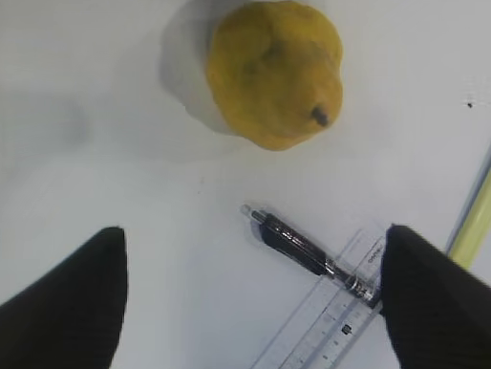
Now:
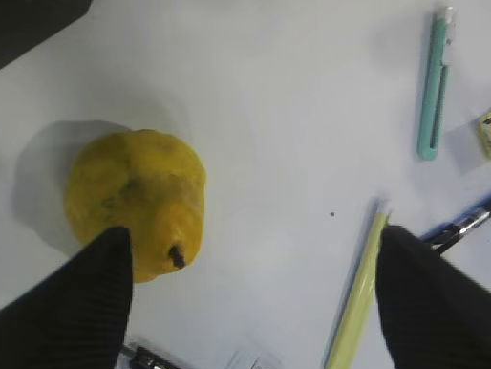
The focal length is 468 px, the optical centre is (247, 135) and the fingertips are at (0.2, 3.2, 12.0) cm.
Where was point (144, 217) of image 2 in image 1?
[285, 80]
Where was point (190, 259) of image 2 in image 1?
[331, 121]
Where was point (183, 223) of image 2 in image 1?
[325, 86]
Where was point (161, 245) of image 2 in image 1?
[305, 104]
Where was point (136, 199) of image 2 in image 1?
[277, 64]
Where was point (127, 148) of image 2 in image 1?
[269, 14]
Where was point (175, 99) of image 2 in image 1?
out of view
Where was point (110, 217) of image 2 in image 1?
[252, 81]
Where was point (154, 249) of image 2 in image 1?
[297, 108]
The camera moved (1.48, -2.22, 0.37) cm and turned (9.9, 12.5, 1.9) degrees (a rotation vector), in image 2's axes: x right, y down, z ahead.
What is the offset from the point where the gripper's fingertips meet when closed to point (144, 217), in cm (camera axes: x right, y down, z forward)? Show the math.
Match in image 1: (285, 80)
Lens distortion: small
With the camera's turn undone = (285, 80) rotated by (-9.9, -12.5, -1.9) degrees = (182, 162)
Disparity in y = 162 − 217 = -55 px
Pixels from centre = 162 − 135 = 27 px
Depth = (focal length × move down − pixels from centre × move ahead) / disparity = (468 × (-2.22) − 27 × 0.37) / (-55) = (-1038.96 − 9.99) / (-55) = -1048.95 / (-55) = 19.1 cm
Right of the camera = (x − centre x) × depth / focal length = (144 − 247) × 19.1 / 468 = -4.2 cm
Down from the camera = (y − centre y) × depth / focal length = (217 − 135) × 19.1 / 468 = 3.3 cm
Offset = (right, down, depth) − fingertips = (-4.2, 3.3, 19.1) − (0.2, 3.2, 12.0) = (-4.4, 0.1, 7.1) cm
Would the fingertips close on that exact spot? no
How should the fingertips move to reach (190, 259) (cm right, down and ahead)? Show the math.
Match in image 1: (331, 121)
Lens distortion: small
With the camera's turn undone = (331, 121) rotated by (-9.9, -12.5, -1.9) degrees = (229, 201)
Disparity in y = 201 − 259 = -58 px
Pixels from centre = 201 − 135 = 66 px
Depth = (focal length × move down − pixels from centre × move ahead) / disparity = (468 × (-2.22) − 66 × 0.37) / (-58) = (-1038.96 − 24.42) / (-58) = -1063.38 / (-58) = 18.3 cm
Right of the camera = (x − centre x) × depth / focal length = (190 − 247) × 18.3 / 468 = -2.2 cm
Down from the camera = (y − centre y) × depth / focal length = (259 − 135) × 18.3 / 468 = 4.8 cm
Offset = (right, down, depth) − fingertips = (-2.2, 4.8, 18.3) − (0.2, 3.2, 12.0) = (-2.4, 1.6, 6.3) cm
Would the fingertips close on that exact spot? no
